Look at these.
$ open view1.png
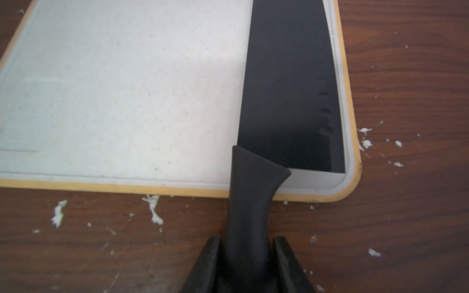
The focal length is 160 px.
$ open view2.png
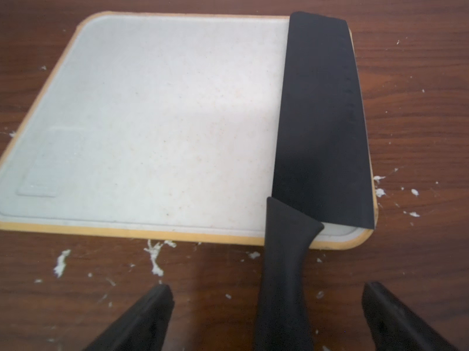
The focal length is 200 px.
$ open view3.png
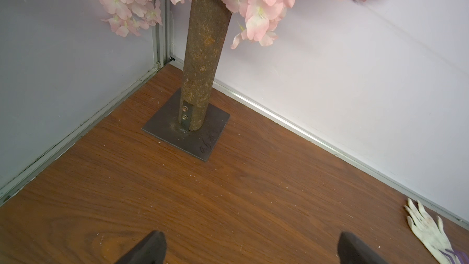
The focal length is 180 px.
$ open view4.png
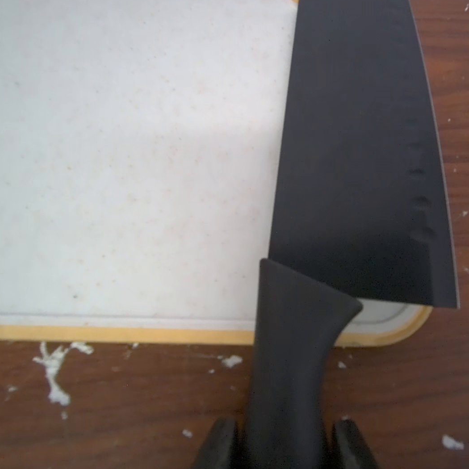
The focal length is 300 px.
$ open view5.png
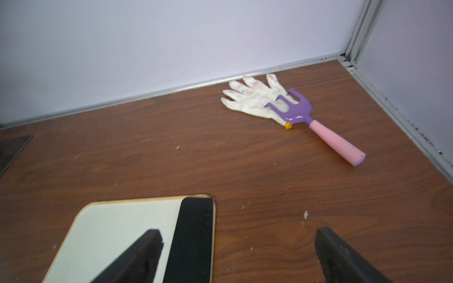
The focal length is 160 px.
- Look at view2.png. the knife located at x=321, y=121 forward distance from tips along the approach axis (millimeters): 93
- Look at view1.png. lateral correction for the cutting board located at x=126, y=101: left
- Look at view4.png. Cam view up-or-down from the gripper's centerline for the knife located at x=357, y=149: up
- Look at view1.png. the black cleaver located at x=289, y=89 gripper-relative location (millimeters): right 36, up 69, forward 64
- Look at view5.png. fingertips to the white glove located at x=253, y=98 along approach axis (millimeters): 361
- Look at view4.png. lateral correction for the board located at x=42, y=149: left
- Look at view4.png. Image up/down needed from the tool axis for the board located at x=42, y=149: up
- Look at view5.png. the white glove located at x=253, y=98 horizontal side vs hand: right
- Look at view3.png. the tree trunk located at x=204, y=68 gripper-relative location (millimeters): left 73, up 49, forward 223
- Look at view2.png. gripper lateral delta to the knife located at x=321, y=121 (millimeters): right 47
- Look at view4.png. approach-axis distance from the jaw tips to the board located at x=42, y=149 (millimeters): 75
